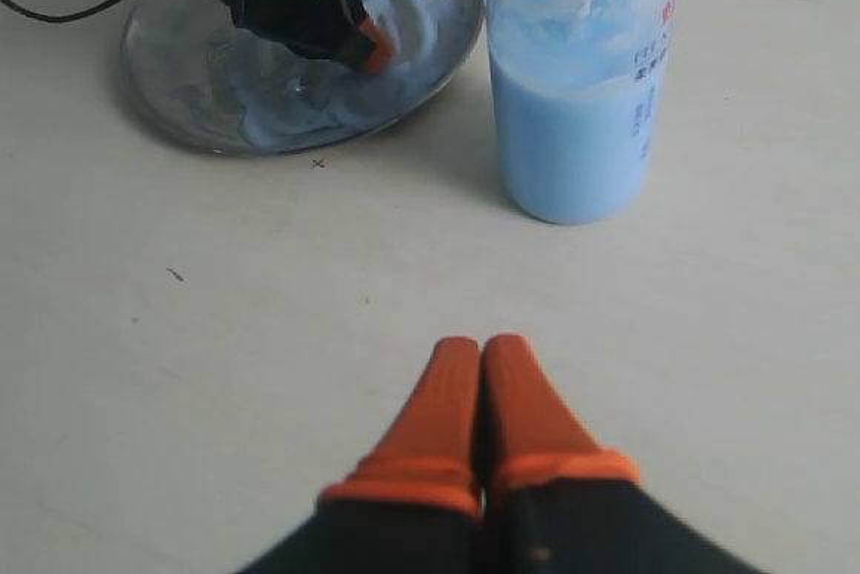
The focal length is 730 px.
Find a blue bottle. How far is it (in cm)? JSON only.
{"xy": [583, 86], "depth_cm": 32.3}
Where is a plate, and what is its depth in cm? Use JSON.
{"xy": [165, 55], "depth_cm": 52.7}
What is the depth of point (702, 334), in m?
0.375
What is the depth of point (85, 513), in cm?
35.7
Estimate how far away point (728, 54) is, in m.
0.482
